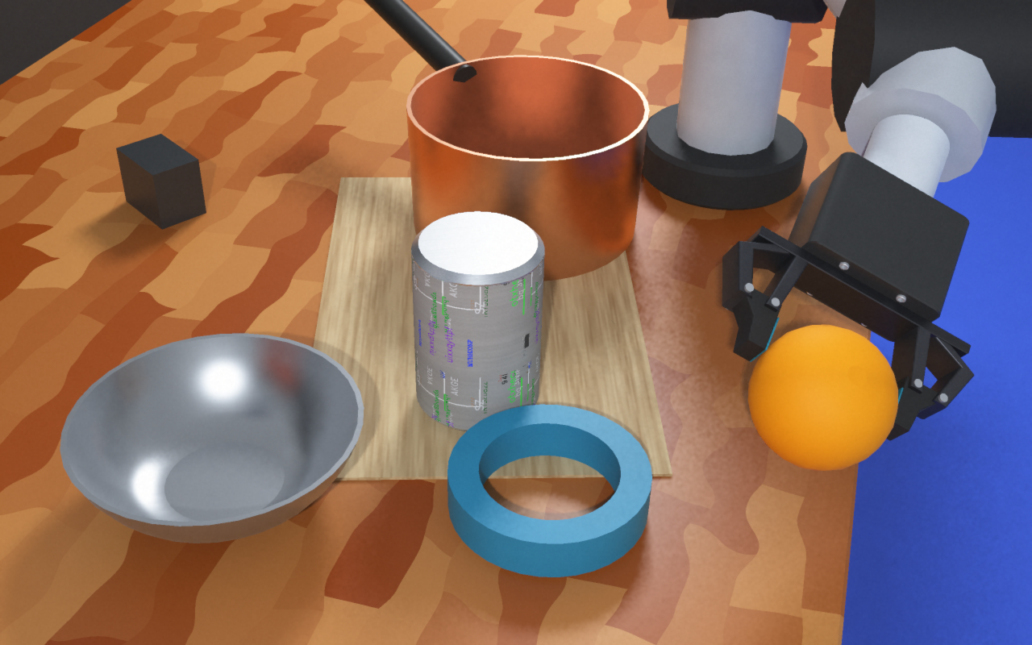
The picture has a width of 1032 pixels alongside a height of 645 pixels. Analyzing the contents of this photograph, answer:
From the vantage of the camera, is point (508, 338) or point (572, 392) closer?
point (508, 338)

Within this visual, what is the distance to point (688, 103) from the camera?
0.924 metres

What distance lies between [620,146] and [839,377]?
0.949 ft

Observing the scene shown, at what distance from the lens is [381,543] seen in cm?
63.5

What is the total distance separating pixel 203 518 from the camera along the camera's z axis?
63.9 cm

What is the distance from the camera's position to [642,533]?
641 millimetres

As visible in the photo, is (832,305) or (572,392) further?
(572,392)

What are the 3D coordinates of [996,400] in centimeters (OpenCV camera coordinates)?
(81.8, 13.3, 206.1)

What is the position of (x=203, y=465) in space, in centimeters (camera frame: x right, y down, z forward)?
(-17.4, 8.0, 67.3)

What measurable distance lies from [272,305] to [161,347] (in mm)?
131

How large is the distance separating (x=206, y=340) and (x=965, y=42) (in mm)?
456

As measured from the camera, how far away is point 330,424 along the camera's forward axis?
0.675 metres

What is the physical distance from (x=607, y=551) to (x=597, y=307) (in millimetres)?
234

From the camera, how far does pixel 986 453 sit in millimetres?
1949

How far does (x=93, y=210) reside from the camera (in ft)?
2.976

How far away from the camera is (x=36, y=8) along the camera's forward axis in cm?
111.2

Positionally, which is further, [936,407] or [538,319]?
[538,319]
